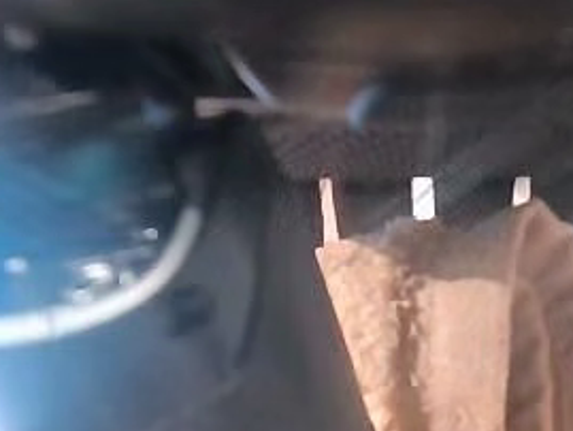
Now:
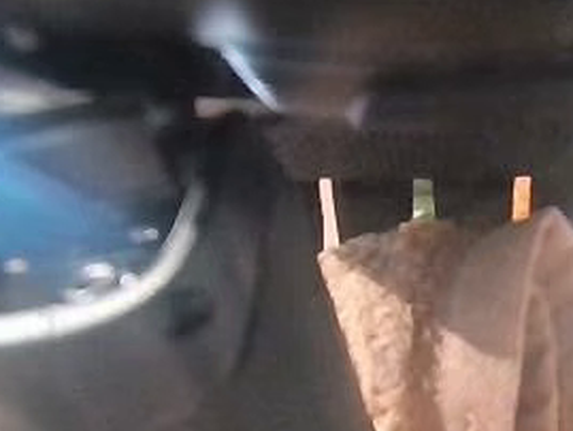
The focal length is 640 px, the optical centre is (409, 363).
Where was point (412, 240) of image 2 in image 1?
moved
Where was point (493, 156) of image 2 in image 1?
on the gripper
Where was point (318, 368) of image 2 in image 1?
on the gripper
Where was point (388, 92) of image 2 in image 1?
on the gripper
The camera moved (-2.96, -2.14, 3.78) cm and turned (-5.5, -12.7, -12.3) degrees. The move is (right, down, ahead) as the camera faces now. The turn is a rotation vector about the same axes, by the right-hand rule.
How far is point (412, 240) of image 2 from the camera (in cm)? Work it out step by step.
Same point in image 1: it moved, so can't triangulate
Depth ≈ 9.0 cm
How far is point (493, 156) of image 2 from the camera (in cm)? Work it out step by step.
Same point in image 1: it moves with the camera, so can't triangulate
Depth ≈ 7.2 cm
